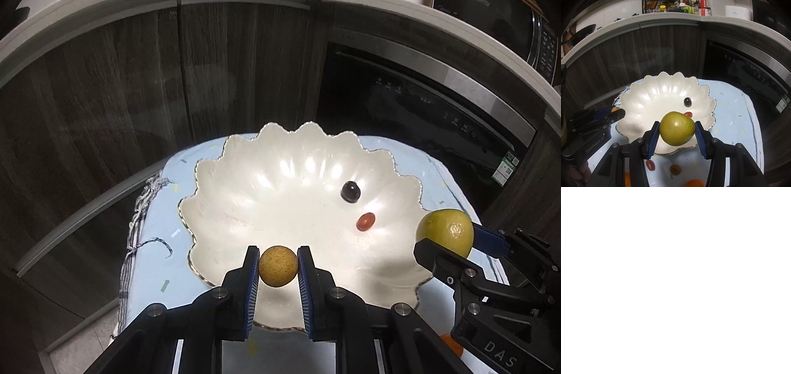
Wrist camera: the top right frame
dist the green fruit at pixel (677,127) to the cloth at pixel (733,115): 0.254 m
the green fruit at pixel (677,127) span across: 0.042 m
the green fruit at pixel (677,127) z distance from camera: 0.092 m
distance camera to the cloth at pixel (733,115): 0.256 m
